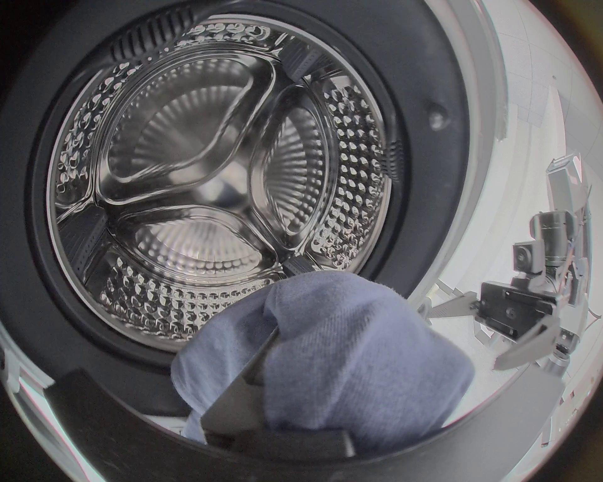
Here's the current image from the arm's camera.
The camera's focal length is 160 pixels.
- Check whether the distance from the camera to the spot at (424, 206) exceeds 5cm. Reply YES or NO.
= YES
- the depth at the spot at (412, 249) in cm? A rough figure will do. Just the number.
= 14
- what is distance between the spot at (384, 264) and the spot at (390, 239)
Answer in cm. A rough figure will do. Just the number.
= 3
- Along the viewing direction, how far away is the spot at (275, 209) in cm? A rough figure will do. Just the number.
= 35
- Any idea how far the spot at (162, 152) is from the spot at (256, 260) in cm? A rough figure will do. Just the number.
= 31
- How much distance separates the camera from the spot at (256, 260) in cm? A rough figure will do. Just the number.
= 40
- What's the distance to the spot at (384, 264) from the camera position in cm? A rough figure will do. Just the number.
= 18
